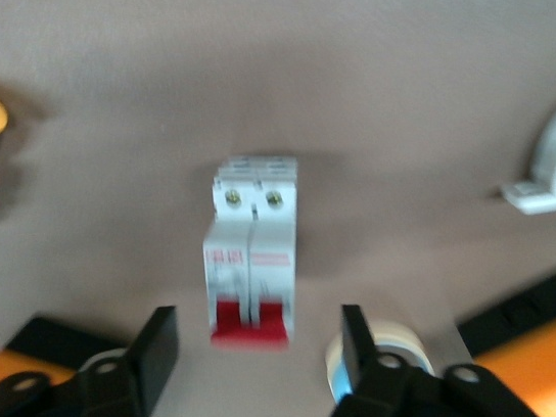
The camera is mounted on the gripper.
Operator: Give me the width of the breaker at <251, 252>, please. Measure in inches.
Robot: 1.5 inches
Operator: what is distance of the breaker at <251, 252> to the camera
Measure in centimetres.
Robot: 15.6 centimetres
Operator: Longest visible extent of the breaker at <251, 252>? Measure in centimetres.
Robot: 9.3 centimetres
